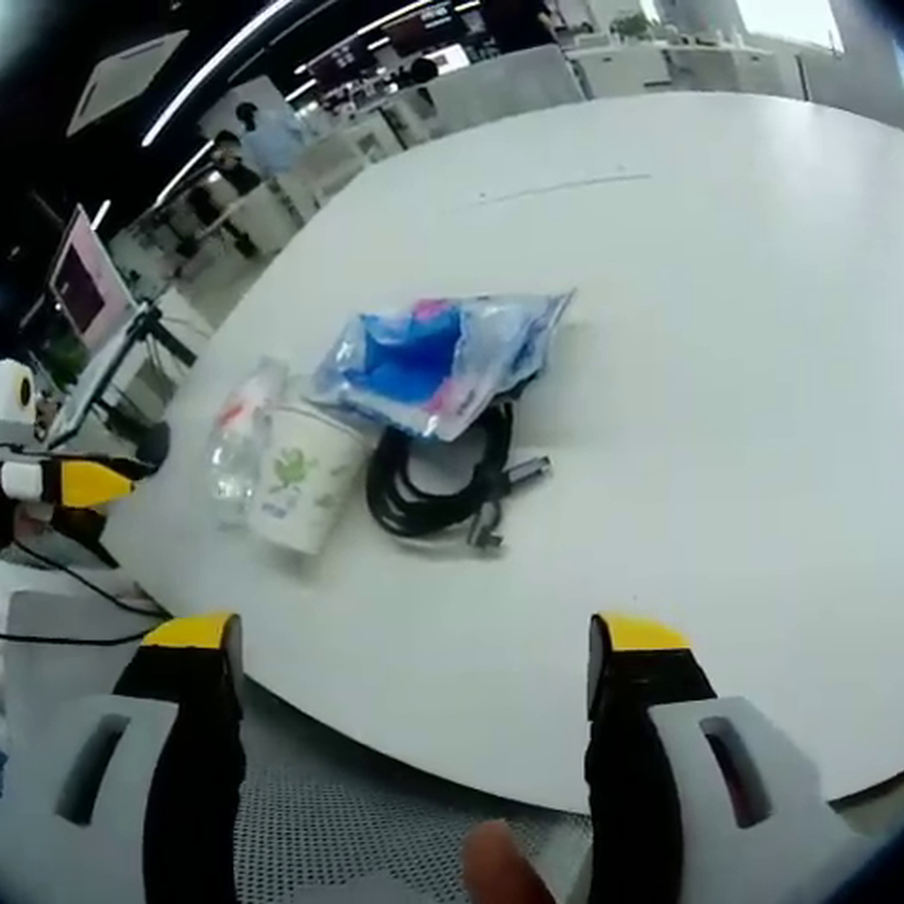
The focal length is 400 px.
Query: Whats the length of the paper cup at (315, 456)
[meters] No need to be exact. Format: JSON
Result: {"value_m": 0.08}
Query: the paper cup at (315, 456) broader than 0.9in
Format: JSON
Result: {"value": true}
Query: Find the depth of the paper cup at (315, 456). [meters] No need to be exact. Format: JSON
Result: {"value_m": 0.23}
